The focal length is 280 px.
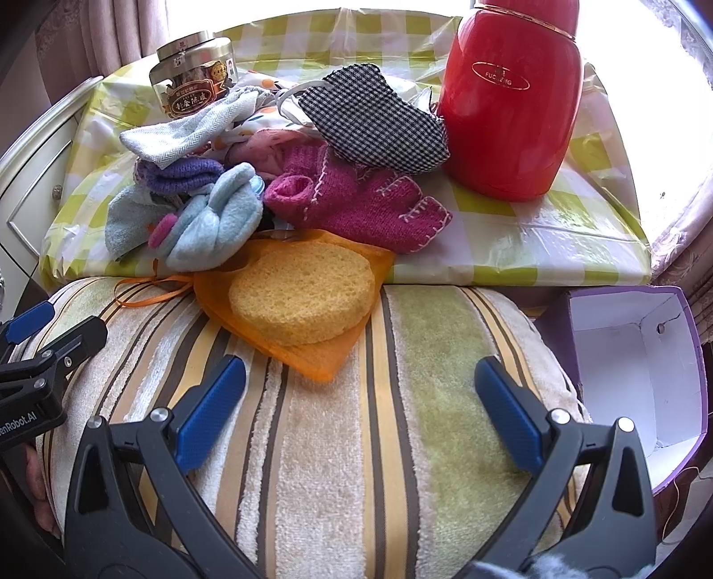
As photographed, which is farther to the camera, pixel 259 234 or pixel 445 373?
pixel 259 234

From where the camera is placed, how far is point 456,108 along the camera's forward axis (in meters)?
0.18

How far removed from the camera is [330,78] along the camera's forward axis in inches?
5.84

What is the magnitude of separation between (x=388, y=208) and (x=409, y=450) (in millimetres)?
144

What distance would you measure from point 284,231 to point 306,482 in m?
0.13

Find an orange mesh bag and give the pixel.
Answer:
(321, 361)

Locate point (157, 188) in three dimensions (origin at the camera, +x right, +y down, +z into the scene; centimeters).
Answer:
(-13.5, -5.9, 13.9)

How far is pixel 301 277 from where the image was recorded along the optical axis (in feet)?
0.43

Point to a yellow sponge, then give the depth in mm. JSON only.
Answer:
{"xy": [303, 298], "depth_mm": 121}

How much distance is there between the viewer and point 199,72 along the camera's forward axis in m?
0.24

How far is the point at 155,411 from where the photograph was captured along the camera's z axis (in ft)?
0.20

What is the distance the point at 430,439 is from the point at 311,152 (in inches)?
7.48

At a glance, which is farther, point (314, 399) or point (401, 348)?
point (401, 348)

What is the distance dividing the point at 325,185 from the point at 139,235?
0.18m

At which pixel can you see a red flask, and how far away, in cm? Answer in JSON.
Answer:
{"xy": [508, 97], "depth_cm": 14.4}

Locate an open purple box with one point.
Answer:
[633, 378]

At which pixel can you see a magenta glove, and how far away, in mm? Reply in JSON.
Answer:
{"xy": [357, 204], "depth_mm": 175}

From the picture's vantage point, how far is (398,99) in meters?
0.16

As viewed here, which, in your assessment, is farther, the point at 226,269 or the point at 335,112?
the point at 335,112

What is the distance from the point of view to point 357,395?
0.09 m

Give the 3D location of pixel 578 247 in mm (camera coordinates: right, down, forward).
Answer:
(196, -26, 189)

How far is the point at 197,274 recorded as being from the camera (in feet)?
0.44
